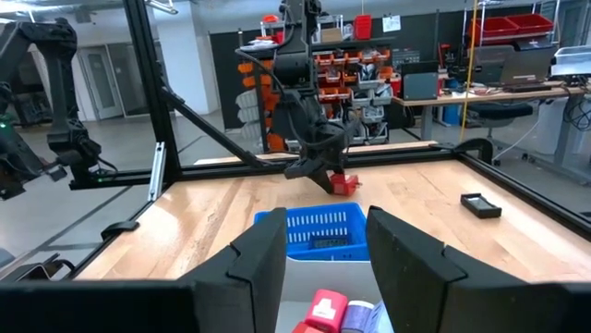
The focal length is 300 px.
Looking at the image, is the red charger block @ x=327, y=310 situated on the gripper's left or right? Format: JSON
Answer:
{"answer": "right"}
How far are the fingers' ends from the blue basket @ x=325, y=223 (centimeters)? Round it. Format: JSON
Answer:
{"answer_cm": 34}
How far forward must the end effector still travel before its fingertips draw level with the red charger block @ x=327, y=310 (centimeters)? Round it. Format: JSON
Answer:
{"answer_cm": 12}
